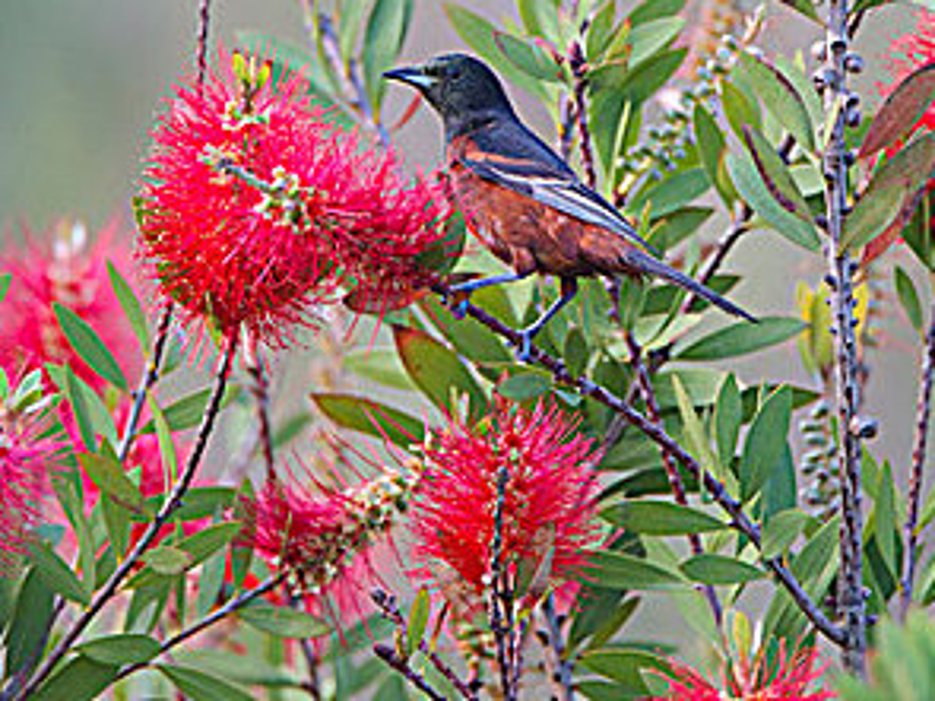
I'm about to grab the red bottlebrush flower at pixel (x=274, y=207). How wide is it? Approximately 9.3 cm
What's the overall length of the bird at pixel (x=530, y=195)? Approximately 16.3 cm
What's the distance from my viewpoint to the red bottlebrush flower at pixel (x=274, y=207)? Approximately 84.6 cm
